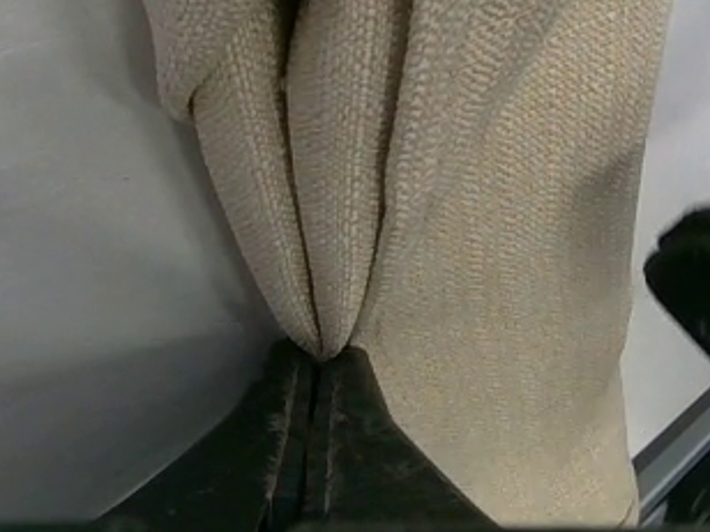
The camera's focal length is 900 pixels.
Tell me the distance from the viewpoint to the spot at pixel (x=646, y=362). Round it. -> 28 cm
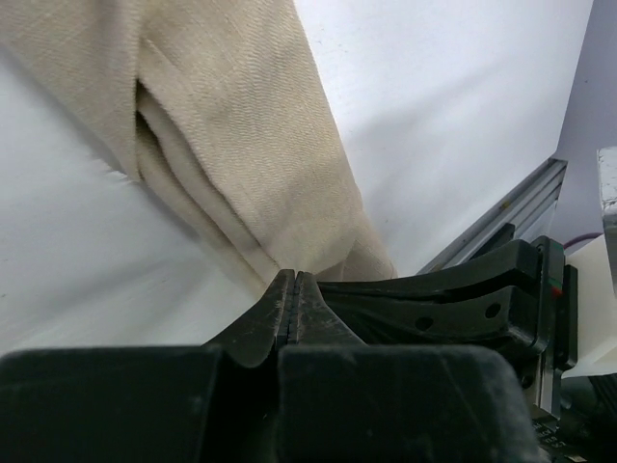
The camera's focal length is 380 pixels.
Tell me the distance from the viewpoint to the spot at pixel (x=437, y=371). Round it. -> 3 cm
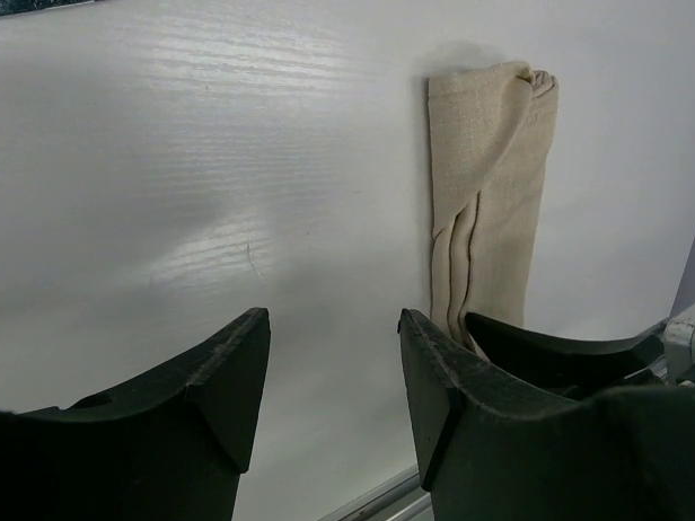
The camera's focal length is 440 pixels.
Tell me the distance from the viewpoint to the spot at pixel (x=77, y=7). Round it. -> 14 cm
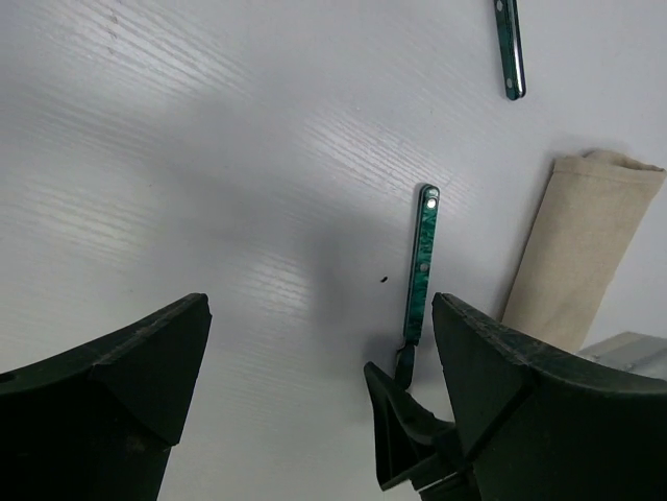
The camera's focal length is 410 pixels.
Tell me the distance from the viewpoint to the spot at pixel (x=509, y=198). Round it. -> 30 cm
